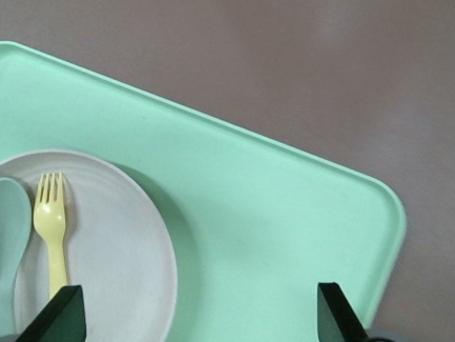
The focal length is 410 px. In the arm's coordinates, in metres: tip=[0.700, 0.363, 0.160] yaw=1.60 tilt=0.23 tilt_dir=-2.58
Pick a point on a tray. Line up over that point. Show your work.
Tray: at (266, 219)
Going straight down, the gripper lands at: (237, 236)
Error right in the image ≈ 0.022 m
Error up in the image ≈ 0.013 m
Image right, in the arm's axes = (cos(yaw), sin(yaw)) = (cos(1.60), sin(1.60)) = (-0.029, 1.000)
Image up, in the arm's axes = (-sin(yaw), cos(yaw)) = (-1.000, -0.029)
Move = error right · image right + error up · image up = 0.022 · (-0.029, 1.000) + 0.013 · (-1.000, -0.029) = (-0.014, 0.022) m
New position = tip + move = (0.700, 0.363) + (-0.014, 0.022) = (0.686, 0.385) m
Length of the move = √((-0.014)² + 0.022²) = 0.026 m
Lined up before the move (within 0.02 m)? 0.026 ≥ 0.02, so no
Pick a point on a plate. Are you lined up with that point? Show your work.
Plate: at (119, 254)
Going straight down, the gripper lands at: (237, 236)
Error right in the image ≈ -0.095 m
Error up in the image ≈ -0.014 m
Image right, in the arm's axes = (cos(yaw), sin(yaw)) = (cos(1.60), sin(1.60)) = (-0.029, 1.000)
Image up, in the arm's axes = (-sin(yaw), cos(yaw)) = (-1.000, -0.029)
Move = error right · image right + error up · image up = -0.095 · (-0.029, 1.000) + (-0.014) · (-1.000, -0.029) = (0.017, -0.095) m
New position = tip + move = (0.700, 0.363) + (0.017, -0.095) = (0.717, 0.268) m
Length of the move = √(0.017² + (-0.095)²) = 0.097 m
Lined up (within 0.02 m)? 0.097 ≥ 0.02, so no
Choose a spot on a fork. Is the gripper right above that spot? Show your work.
Fork: at (49, 201)
Going straight down, the gripper lands at: (237, 236)
Error right in the image ≈ -0.152 m
Error up in the image ≈ 0.028 m
Image right, in the arm's axes = (cos(yaw), sin(yaw)) = (cos(1.60), sin(1.60)) = (-0.029, 1.000)
Image up, in the arm's axes = (-sin(yaw), cos(yaw)) = (-1.000, -0.029)
Move = error right · image right + error up · image up = -0.152 · (-0.029, 1.000) + 0.028 · (-1.000, -0.029) = (-0.024, -0.153) m
New position = tip + move = (0.700, 0.363) + (-0.024, -0.153) = (0.676, 0.210) m
Length of the move = √((-0.024)² + (-0.153)²) = 0.155 m
Lined up (within 0.02 m)? 0.155 ≥ 0.02, so no
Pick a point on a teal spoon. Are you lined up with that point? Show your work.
Teal spoon: at (9, 210)
Going straight down, the gripper lands at: (237, 236)
Error right in the image ≈ -0.183 m
Error up in the image ≈ 0.021 m
Image right, in the arm's axes = (cos(yaw), sin(yaw)) = (cos(1.60), sin(1.60)) = (-0.029, 1.000)
Image up, in the arm's axes = (-sin(yaw), cos(yaw)) = (-1.000, -0.029)
Move = error right · image right + error up · image up = -0.183 · (-0.029, 1.000) + 0.021 · (-1.000, -0.029) = (-0.016, -0.184) m
New position = tip + move = (0.700, 0.363) + (-0.016, -0.184) = (0.684, 0.179) m
Length of the move = √((-0.016)² + (-0.184)²) = 0.185 m
Lined up (within 0.02 m)? 0.185 ≥ 0.02, so no
